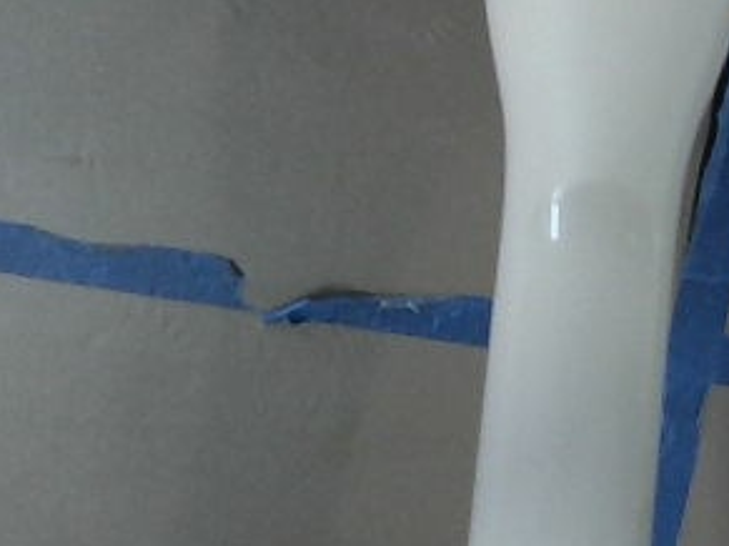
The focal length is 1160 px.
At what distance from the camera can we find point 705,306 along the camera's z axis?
20.7cm

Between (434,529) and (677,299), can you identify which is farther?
(434,529)

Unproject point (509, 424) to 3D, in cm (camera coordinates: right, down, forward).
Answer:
(1.8, 1.9, 14.5)

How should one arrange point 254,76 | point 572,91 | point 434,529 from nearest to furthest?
point 572,91 < point 254,76 < point 434,529

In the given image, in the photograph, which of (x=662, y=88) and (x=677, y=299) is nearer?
(x=662, y=88)

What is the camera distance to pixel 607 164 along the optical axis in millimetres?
142

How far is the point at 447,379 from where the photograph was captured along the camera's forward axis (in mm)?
219

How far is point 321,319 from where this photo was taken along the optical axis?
0.717 ft

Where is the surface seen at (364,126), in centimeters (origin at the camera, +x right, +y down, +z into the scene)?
(0.0, -2.6, 20.5)

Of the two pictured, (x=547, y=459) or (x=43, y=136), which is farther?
(x=43, y=136)

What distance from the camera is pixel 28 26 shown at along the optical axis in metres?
0.207

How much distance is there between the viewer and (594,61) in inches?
5.48

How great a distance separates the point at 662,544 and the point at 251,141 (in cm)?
10.9

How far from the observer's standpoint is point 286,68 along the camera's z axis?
8.02 inches

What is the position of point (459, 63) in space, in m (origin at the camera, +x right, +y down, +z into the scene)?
(0.016, -0.036, 0.199)

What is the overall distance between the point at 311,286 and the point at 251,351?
1.7cm

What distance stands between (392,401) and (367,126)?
0.173 feet

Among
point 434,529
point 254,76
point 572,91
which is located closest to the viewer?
point 572,91

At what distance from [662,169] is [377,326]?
0.084m

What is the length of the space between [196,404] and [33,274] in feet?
0.125

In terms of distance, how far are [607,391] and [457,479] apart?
0.285 ft

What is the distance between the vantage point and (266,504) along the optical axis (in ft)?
0.764

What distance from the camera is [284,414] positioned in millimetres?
226
